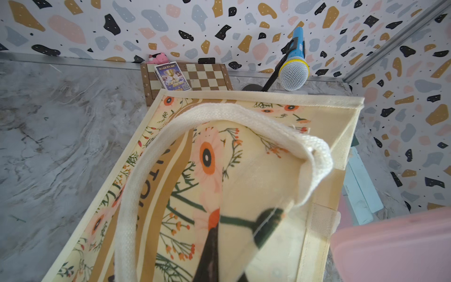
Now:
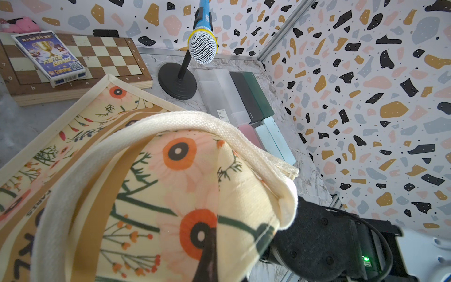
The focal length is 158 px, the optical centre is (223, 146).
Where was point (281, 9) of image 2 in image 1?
[386, 26]
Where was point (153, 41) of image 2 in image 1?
[240, 65]
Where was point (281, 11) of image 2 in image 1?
[387, 28]
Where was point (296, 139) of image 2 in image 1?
[387, 179]
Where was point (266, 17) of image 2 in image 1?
[363, 37]
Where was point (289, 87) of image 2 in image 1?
[384, 115]
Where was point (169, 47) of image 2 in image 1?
[252, 70]
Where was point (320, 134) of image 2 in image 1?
[428, 180]
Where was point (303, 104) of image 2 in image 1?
[404, 138]
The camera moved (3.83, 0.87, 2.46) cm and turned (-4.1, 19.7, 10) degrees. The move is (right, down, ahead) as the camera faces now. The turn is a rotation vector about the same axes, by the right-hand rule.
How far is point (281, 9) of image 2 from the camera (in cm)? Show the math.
In image 1: (386, 26)
Lens distortion: small, but non-square pixels can throw off triangulation
Estimated depth ≈ 60.8 cm
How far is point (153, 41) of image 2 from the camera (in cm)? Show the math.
In image 1: (240, 65)
Lens distortion: small, but non-square pixels can throw off triangulation
Estimated depth ≈ 48.4 cm
